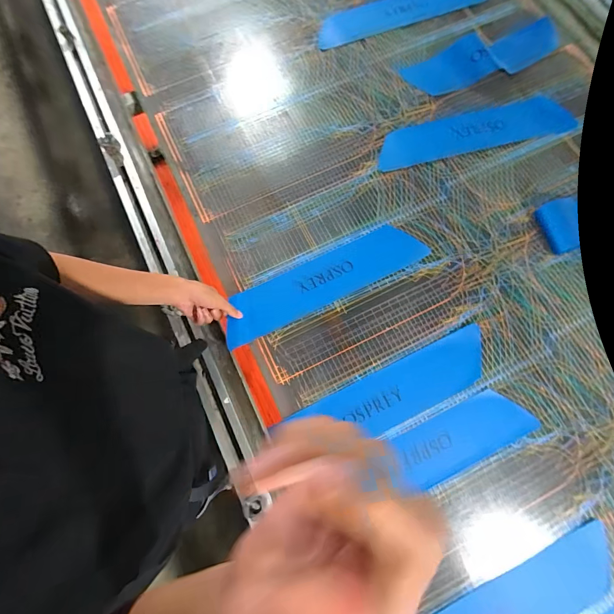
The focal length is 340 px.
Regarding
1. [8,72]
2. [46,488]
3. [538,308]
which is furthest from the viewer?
[8,72]

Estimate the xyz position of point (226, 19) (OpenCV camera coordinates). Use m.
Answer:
(-0.219, -0.787, 0.925)

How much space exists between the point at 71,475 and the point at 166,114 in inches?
34.17

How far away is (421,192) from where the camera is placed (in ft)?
2.611

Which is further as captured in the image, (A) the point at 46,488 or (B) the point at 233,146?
(B) the point at 233,146

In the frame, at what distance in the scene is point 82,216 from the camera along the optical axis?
5.881 ft

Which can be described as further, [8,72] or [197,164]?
[8,72]

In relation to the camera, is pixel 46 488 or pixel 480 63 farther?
pixel 480 63

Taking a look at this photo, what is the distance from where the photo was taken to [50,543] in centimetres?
22.1

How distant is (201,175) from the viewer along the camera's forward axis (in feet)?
2.618

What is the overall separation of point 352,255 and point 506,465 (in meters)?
0.507

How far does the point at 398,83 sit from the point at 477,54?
204 mm

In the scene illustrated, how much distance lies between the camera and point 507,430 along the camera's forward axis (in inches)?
25.62

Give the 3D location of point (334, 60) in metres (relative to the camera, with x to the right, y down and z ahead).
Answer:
(0.074, -0.658, 0.904)

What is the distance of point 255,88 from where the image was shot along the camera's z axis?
34.36 inches

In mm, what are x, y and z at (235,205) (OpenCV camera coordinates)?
(-166, -236, 784)

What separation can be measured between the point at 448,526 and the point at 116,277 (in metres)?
0.700

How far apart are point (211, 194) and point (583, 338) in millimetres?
868

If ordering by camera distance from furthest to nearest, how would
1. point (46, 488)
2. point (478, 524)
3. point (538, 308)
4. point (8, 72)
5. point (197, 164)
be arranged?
point (8, 72) → point (197, 164) → point (538, 308) → point (478, 524) → point (46, 488)

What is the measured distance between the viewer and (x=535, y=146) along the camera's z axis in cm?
84.0

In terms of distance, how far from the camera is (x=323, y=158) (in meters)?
0.820

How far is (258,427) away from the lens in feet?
2.115

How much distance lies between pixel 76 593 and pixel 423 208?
816 mm
